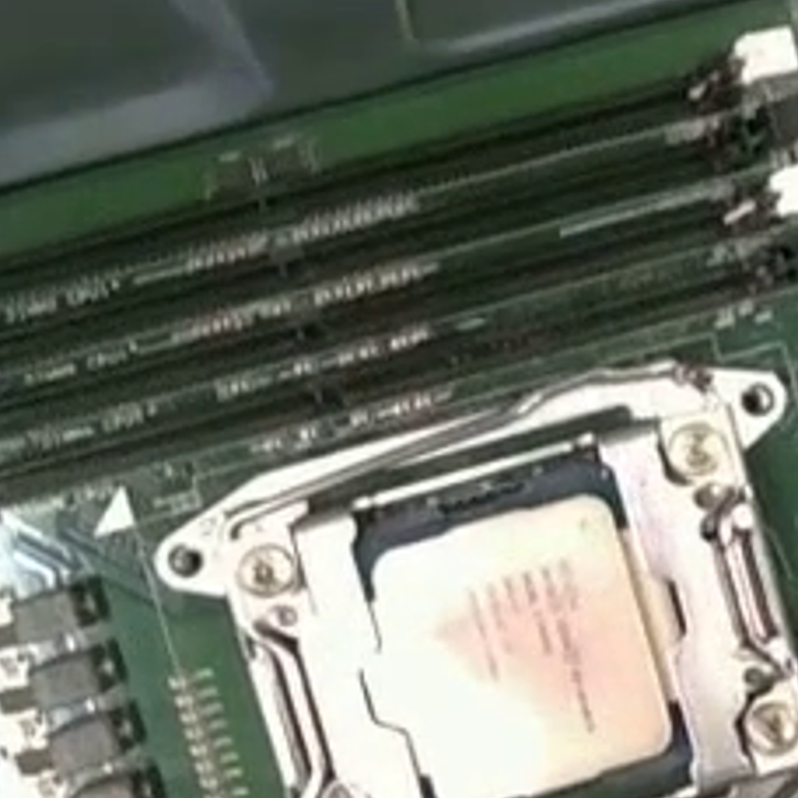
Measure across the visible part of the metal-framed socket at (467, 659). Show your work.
Physical size ≈ 8.2 cm
Edge pixels: (268, 720), (771, 568)
Apparent size = √((771 - 268)² + (720 - 568)²) = 525 px
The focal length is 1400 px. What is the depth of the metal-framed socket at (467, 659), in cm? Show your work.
Depth = focal length × physical size / apparent size = 1400 × 8.2 / 525 = 21.9 cm
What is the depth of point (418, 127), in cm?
22.0
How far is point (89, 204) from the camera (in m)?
0.215
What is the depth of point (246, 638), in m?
0.216
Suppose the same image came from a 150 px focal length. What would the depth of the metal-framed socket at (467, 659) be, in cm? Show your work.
Depth = focal length × physical size / apparent size = 150 × 8.2 / 525 = 2.3 cm
